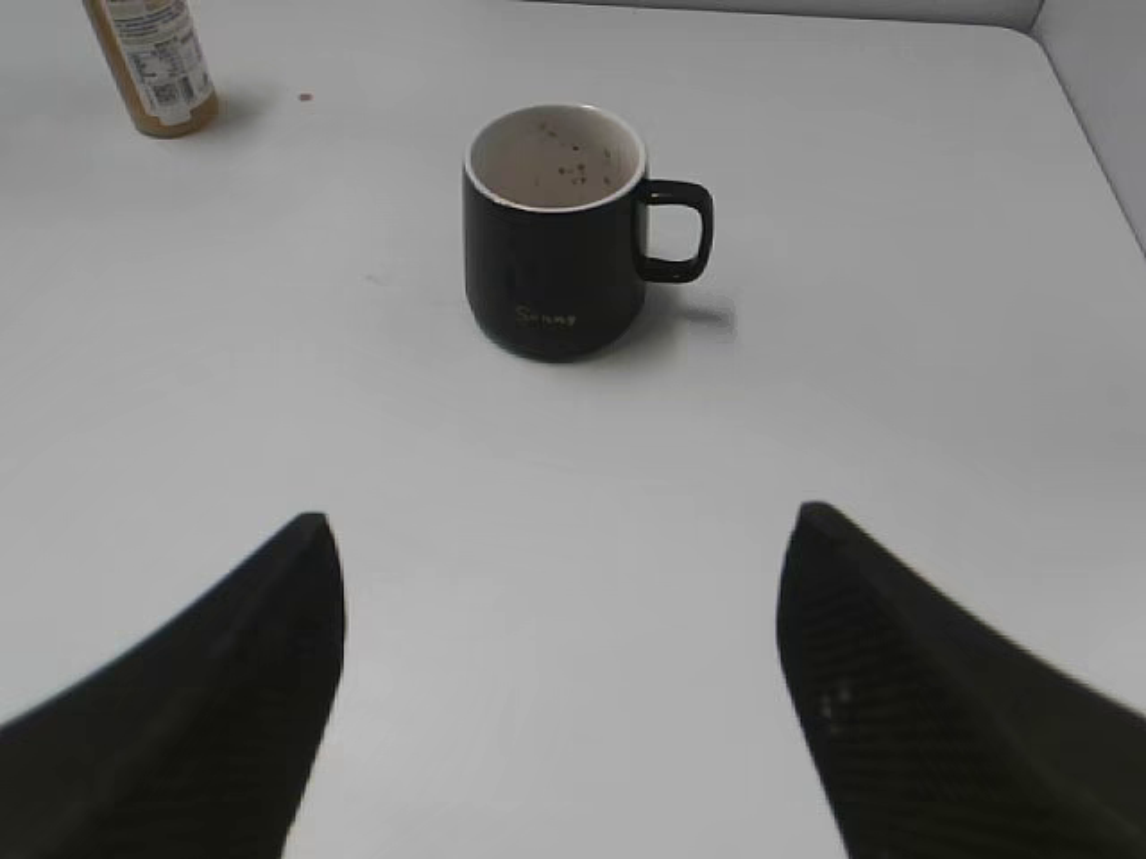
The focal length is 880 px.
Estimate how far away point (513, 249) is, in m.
0.369
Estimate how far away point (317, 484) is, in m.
0.372
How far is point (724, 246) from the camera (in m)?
0.470
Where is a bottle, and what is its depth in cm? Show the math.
Location: (149, 40)
Edge pixels: (113, 76), (197, 42)
Size in the image = √((197 − 113)² + (76 − 42)²) = 91 px
Physical size ≈ 5.0 cm
Depth = focal length × physical size ÷ size in the image = 880 × 5.0 ÷ 91 = 48.4 cm
